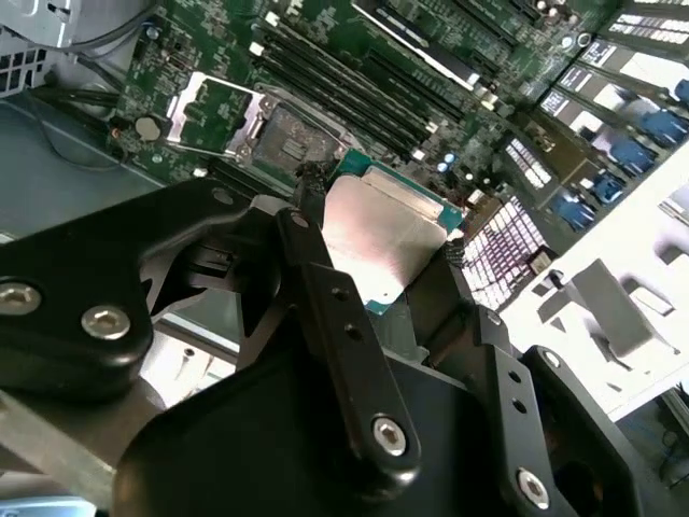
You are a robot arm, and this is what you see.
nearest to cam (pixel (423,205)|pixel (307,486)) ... pixel (307,486)
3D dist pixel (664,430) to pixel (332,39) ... 225 cm
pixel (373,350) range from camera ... 8 cm
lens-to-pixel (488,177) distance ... 37 cm
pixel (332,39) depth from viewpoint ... 32 cm
